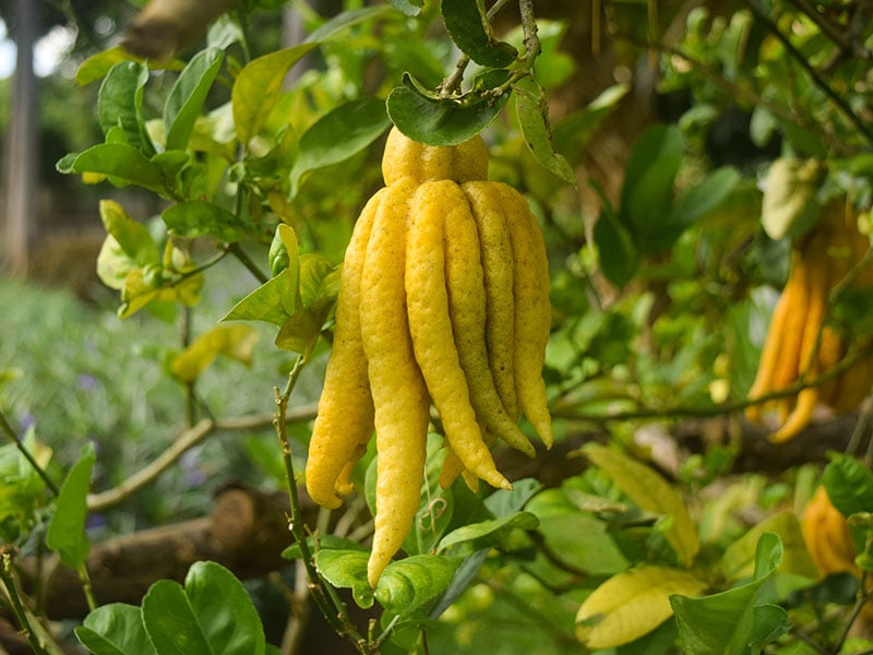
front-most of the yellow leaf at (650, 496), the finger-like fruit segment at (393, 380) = finger-like fruit segment
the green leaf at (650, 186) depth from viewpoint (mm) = 804
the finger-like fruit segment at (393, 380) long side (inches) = 5.7
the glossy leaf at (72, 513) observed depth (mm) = 637
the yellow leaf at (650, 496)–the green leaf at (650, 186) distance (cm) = 18.5
